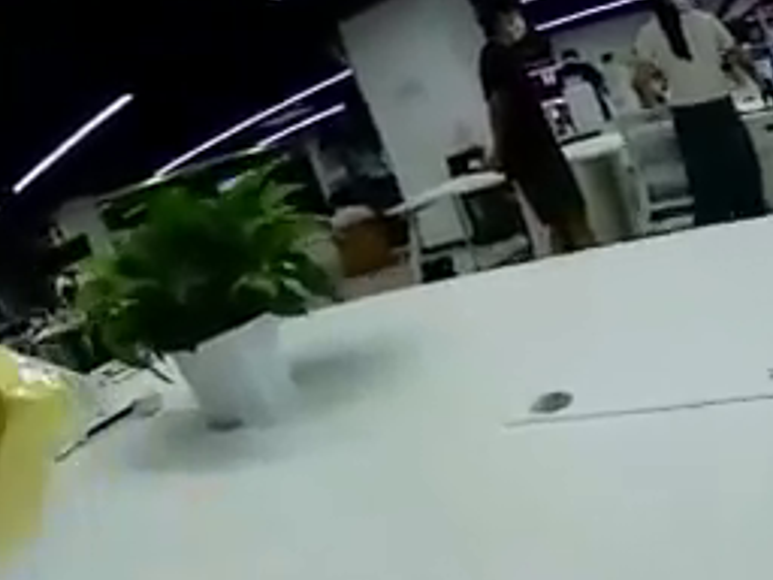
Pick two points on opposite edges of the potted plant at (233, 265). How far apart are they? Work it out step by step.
Actual span ≈ 26.9 cm
Endpoints: (171, 355), (285, 191)
Span in the image = √((285 - 171)² + (355 - 191)²) = 200 px
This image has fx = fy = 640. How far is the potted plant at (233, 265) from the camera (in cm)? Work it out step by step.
Distance from the camera = focal length · actual span / span in the image = 640 · 26.9 / 200 = 86.1 cm
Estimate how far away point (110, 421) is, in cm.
115.8
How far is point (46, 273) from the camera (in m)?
5.342
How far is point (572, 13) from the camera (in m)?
4.753
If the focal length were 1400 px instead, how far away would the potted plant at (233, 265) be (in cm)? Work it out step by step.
Distance from the camera = focal length · actual span / span in the image = 1400 · 26.9 / 200 = 188.3 cm
